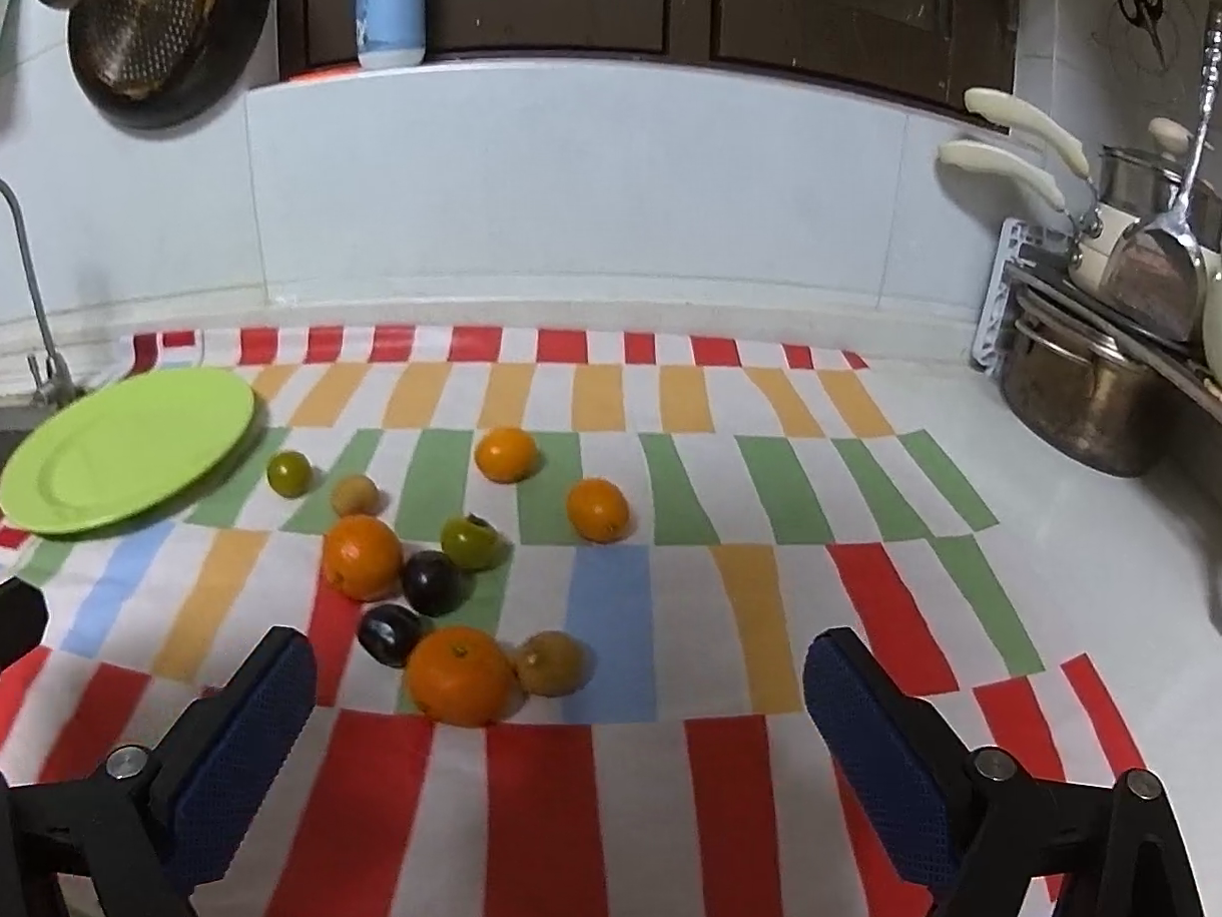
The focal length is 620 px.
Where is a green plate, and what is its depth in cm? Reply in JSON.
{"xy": [113, 455], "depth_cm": 37.4}
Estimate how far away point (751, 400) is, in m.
0.462
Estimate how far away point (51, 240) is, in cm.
47.0
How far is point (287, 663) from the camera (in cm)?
9.4
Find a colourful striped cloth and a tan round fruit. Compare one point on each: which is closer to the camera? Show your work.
Colourful striped cloth: pixel (648, 867), depth ~ 17.8 cm
Tan round fruit: pixel (548, 663), depth ~ 23.3 cm
Compare the depths: 17.8 < 23.3
Answer: colourful striped cloth
